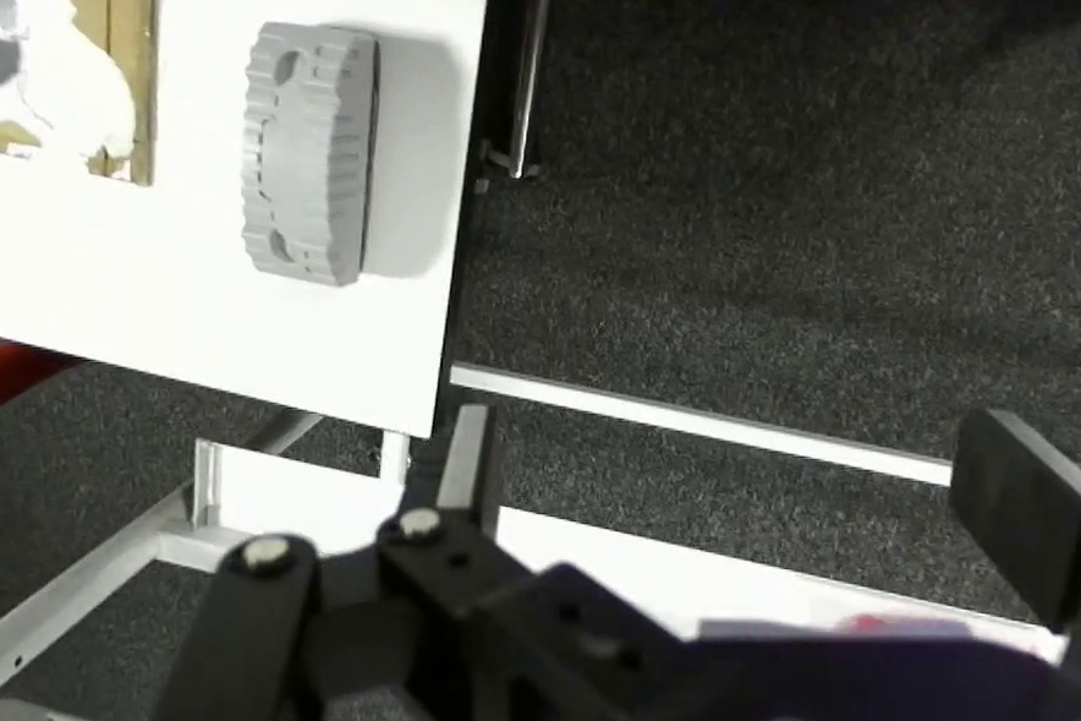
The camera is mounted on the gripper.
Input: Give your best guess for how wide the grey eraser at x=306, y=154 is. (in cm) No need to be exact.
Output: About 6 cm.
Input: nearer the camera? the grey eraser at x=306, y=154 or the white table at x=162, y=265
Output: The grey eraser.
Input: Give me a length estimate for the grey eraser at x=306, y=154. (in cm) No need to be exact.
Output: About 13 cm.
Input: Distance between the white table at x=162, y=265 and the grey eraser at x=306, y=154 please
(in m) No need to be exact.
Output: About 0.16 m.
